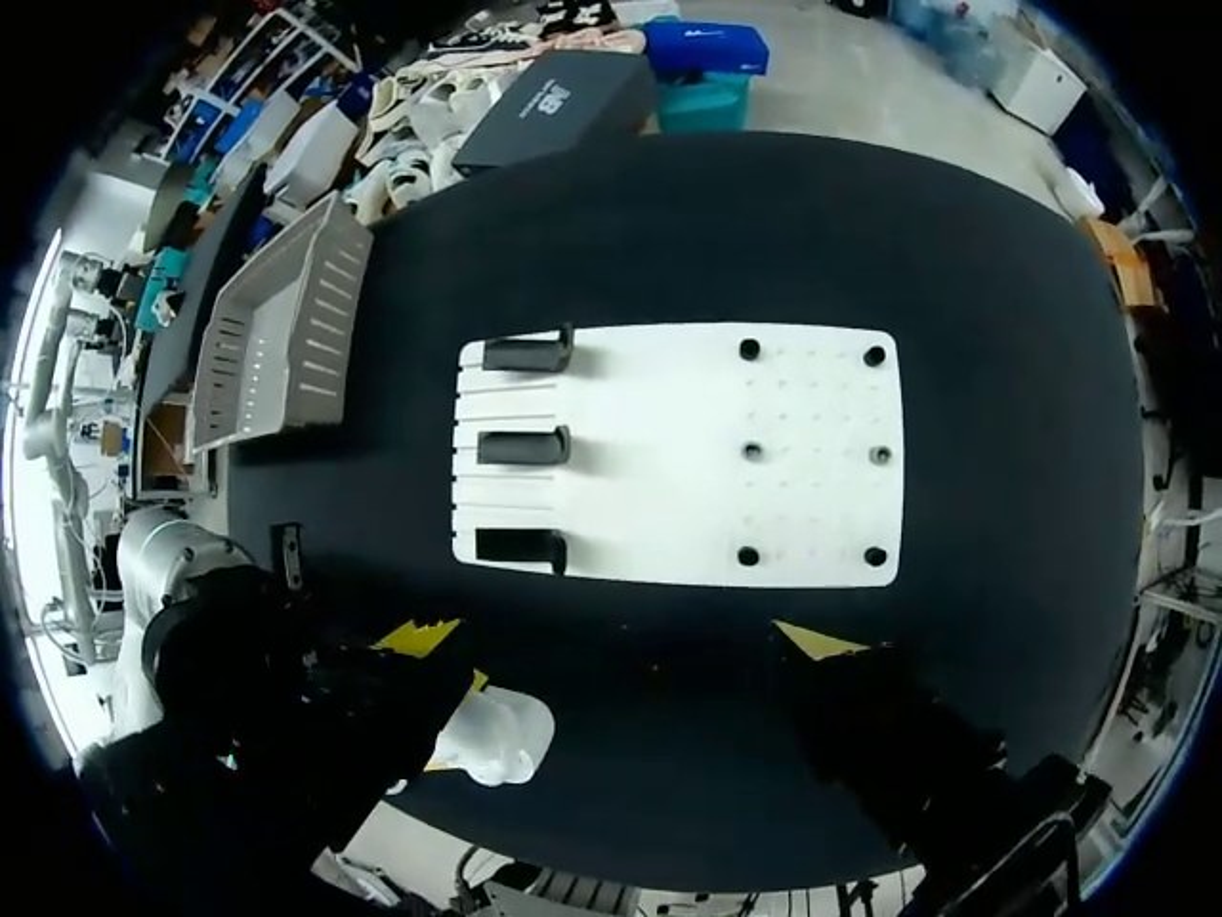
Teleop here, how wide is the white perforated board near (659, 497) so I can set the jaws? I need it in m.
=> Looks like 0.157 m.
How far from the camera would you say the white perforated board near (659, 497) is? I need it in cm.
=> Roughly 23.8 cm.
